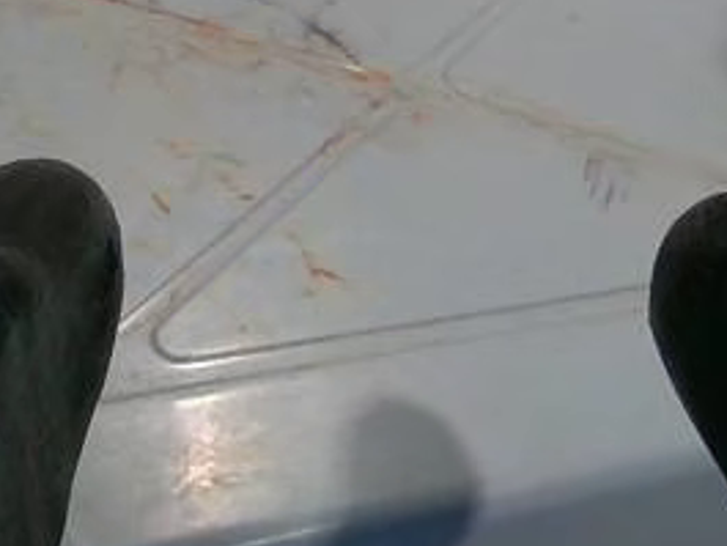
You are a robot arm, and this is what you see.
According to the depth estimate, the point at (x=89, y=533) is 14.6 cm from the camera.
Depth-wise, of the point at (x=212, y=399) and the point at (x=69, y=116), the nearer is the point at (x=212, y=399).
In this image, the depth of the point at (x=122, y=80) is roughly 22.7 cm.
